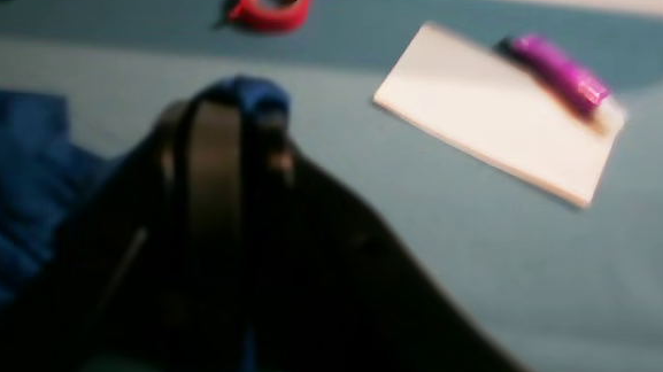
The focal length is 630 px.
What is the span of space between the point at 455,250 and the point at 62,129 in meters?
0.24

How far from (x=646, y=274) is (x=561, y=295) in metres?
0.05

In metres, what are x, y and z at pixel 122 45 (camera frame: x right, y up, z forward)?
(-0.139, 0.093, 0.400)

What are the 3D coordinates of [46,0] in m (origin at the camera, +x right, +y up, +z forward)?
(-0.197, 0.129, 0.410)

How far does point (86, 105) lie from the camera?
0.37 metres

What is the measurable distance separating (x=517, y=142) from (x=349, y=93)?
0.11 m

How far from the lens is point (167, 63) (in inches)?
15.72

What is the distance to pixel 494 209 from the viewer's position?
1.249 feet

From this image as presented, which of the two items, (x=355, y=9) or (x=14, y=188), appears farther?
(x=355, y=9)

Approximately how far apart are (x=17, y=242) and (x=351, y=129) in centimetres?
20.5

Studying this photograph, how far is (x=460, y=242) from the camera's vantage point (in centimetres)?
36.5

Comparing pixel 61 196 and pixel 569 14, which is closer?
pixel 61 196

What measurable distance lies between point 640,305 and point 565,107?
0.436 ft

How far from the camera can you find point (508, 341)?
0.34 meters

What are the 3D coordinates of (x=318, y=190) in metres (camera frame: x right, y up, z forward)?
(-0.002, -0.001, 0.090)

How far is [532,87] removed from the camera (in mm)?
436

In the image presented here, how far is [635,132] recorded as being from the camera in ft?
1.41

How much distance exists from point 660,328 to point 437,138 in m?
0.15

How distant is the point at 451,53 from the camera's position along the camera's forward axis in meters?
0.44

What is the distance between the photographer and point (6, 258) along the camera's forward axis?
0.30 m
